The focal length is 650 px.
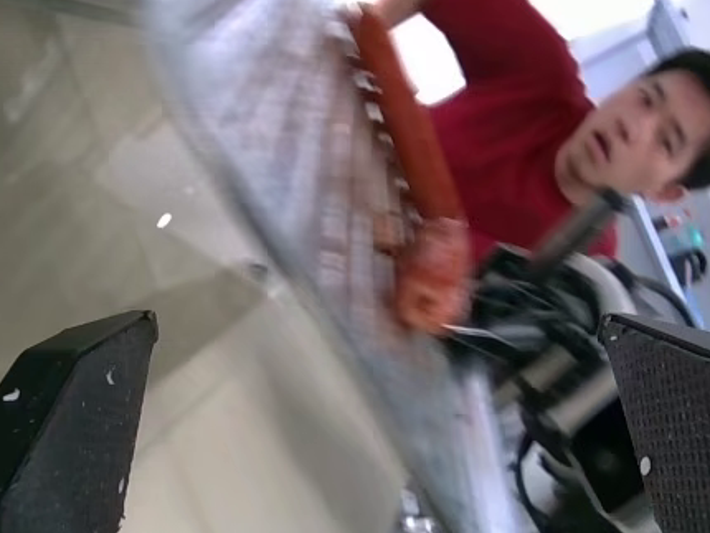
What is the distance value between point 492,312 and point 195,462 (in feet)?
0.429

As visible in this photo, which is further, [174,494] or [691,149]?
[691,149]

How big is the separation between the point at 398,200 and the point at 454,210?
0.081 feet

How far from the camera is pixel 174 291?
0.289 metres

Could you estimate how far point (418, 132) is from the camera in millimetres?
231

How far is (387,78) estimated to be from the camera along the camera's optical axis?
232 millimetres

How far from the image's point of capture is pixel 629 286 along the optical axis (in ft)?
0.947

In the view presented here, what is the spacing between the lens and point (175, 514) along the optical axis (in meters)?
0.233

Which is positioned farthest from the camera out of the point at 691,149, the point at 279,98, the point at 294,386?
the point at 691,149

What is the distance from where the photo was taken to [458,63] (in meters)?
1.063

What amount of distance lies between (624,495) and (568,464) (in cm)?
2.2

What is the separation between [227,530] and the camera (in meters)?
0.256

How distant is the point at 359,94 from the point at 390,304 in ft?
0.316

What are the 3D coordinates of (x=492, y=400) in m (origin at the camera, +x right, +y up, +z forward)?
(0.053, -0.051, 0.250)

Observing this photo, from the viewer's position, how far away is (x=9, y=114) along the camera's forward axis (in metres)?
0.233

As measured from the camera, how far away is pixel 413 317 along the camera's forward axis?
163mm

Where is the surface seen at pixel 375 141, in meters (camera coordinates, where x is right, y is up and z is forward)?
(0.007, 0.043, 0.224)

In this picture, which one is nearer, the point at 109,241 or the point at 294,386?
the point at 109,241

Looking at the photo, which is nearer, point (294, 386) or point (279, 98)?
point (279, 98)

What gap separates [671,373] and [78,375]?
75mm

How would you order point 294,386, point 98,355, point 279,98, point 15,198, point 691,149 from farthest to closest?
1. point 691,149
2. point 294,386
3. point 15,198
4. point 279,98
5. point 98,355

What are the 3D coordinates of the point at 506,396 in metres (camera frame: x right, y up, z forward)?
(0.057, -0.050, 0.250)

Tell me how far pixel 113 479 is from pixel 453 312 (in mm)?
106
